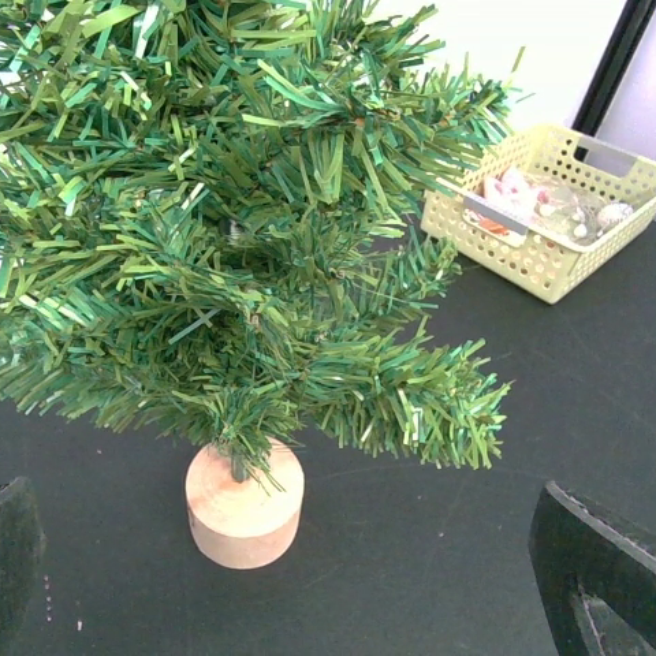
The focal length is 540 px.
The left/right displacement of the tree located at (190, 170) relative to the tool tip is 3.4cm left.
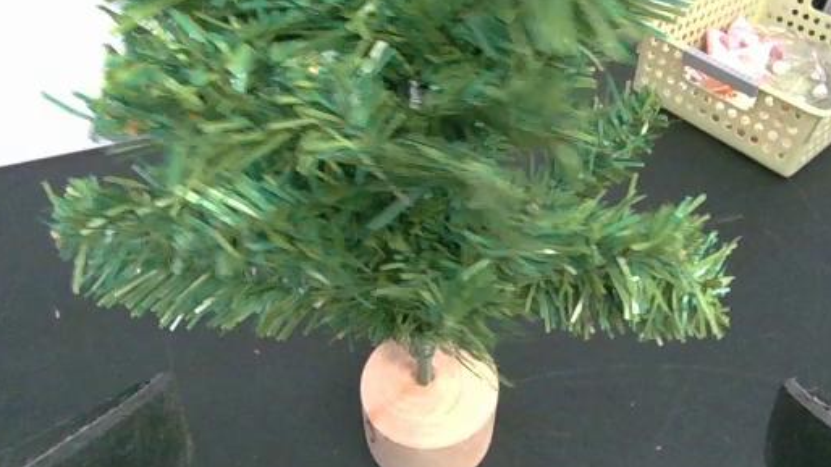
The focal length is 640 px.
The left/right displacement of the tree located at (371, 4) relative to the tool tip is 2.9cm left.
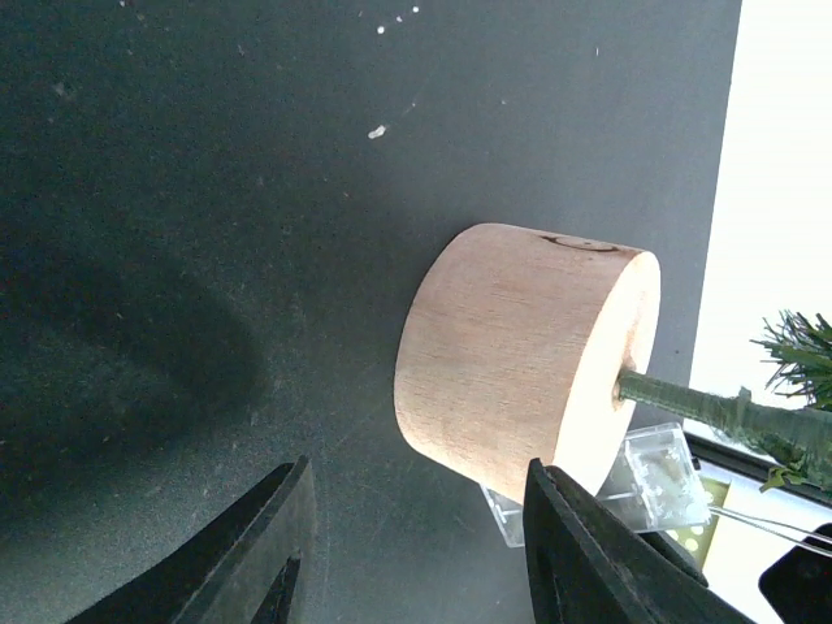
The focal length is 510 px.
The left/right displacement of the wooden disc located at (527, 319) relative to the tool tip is 2.6cm right.
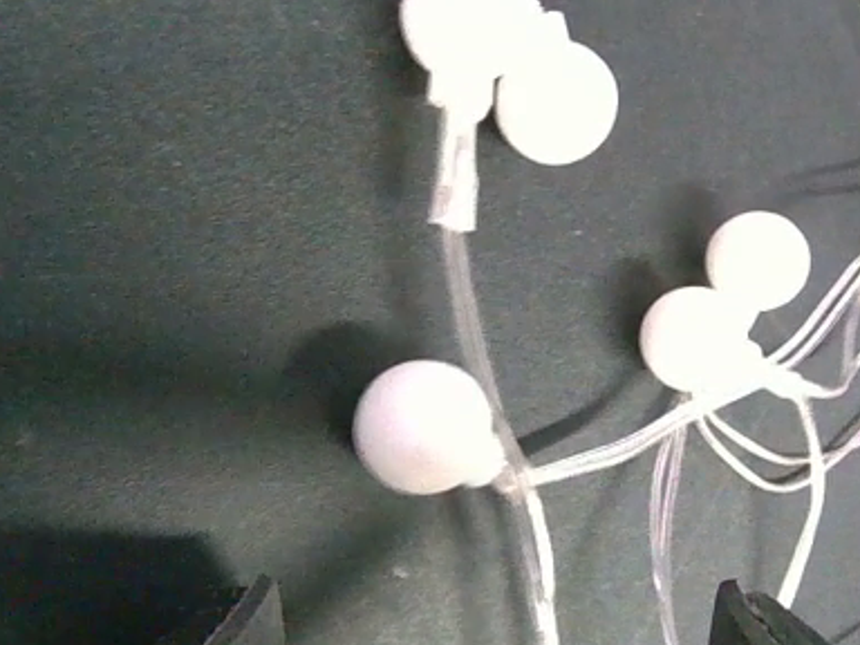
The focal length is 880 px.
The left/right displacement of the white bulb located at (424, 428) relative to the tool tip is 0.9cm left.
